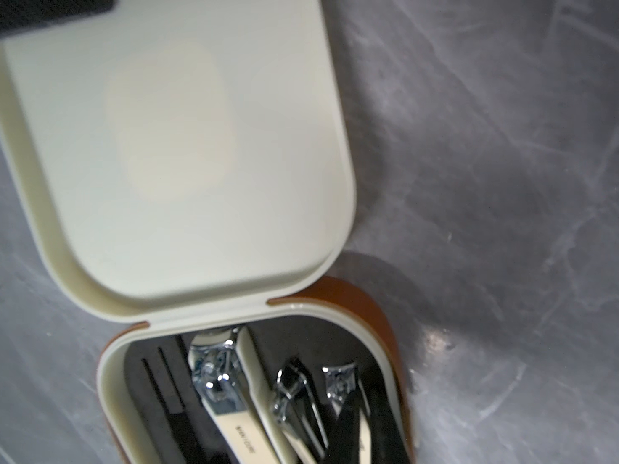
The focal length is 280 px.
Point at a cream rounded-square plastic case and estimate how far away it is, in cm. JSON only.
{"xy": [167, 114], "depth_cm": 8.5}
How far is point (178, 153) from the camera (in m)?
0.09
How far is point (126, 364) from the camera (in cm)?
10.2
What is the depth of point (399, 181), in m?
0.09
